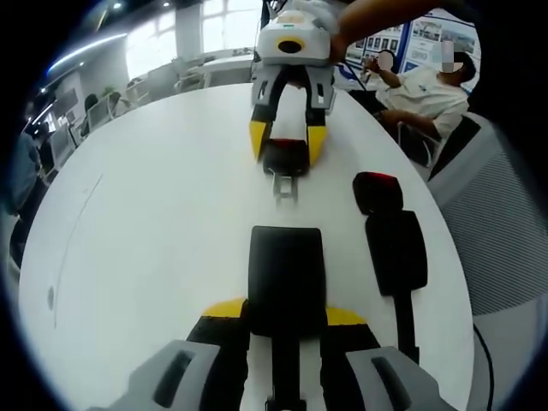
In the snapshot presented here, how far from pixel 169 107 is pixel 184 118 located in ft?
0.575

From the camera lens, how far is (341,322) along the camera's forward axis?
0.262 feet

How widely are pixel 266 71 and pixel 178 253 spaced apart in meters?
0.224

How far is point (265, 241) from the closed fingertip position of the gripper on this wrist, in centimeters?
4.6

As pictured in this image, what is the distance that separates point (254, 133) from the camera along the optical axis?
196mm

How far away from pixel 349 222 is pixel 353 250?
1.21 inches

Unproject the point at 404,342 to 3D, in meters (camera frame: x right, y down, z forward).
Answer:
(0.101, 0.103, 0.097)

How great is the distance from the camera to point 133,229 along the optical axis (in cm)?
15.1

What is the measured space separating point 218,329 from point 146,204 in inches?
7.04

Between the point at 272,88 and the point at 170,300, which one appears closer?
the point at 170,300

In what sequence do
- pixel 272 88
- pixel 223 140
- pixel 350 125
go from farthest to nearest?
pixel 350 125 → pixel 223 140 → pixel 272 88

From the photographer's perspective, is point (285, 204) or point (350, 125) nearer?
point (285, 204)

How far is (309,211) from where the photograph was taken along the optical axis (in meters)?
0.175

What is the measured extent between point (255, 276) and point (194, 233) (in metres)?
0.084

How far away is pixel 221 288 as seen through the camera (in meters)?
0.128

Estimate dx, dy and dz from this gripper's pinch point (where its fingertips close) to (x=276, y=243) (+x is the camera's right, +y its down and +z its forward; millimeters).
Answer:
(-7, -42, 1)

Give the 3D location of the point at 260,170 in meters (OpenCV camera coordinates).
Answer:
(-0.025, -0.056, 0.206)

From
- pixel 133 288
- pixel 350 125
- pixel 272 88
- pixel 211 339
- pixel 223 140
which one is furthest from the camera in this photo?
pixel 350 125

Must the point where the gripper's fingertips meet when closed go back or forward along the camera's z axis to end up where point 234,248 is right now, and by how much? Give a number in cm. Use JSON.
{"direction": "forward", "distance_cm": 3.3}

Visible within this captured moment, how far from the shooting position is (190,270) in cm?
13.4

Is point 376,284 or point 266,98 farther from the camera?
point 266,98

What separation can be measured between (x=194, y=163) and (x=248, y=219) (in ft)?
0.406

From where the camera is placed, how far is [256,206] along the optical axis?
6.89 inches

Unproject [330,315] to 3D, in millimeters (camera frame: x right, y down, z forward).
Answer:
(27, 55, 89)

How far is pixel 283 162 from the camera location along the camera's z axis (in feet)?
0.623

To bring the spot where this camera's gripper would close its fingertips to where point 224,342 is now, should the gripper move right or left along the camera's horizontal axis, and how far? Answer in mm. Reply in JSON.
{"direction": "left", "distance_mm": 28}

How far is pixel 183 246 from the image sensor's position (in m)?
0.146
